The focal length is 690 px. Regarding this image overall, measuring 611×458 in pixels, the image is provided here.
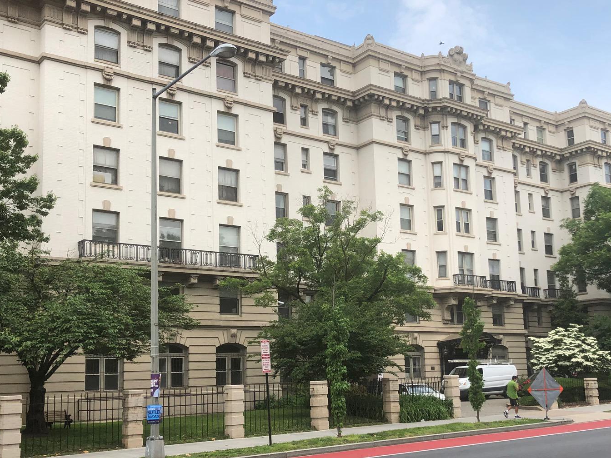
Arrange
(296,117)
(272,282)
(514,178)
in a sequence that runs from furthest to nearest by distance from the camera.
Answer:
(514,178) → (296,117) → (272,282)

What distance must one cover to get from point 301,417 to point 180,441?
6645 millimetres

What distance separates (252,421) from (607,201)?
37.7m

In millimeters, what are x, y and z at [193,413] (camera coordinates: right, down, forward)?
(-5371, 8893, 33128)

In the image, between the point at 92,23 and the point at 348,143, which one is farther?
the point at 348,143

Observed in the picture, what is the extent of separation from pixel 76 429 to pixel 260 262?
11873mm

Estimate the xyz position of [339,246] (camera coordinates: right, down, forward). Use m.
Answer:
(1.54, 0.81, 30.71)

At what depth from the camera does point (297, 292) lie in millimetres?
32512

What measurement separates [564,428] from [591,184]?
3900cm

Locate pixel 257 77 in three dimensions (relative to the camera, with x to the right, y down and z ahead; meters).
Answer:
(-2.69, -8.67, 40.71)

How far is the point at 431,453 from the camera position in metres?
18.1

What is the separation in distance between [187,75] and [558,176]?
3662cm

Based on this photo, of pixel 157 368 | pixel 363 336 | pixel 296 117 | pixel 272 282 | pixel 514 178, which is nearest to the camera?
pixel 157 368

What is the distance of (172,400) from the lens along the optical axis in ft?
107

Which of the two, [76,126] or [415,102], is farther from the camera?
[415,102]

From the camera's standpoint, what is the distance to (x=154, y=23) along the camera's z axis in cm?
3693

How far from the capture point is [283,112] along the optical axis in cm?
4407

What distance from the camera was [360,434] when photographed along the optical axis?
22316 millimetres

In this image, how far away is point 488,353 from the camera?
1912 inches

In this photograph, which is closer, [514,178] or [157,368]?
[157,368]

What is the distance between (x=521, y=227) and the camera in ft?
186

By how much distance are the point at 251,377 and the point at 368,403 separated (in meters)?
10.9

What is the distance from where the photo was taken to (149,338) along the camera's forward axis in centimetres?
2473
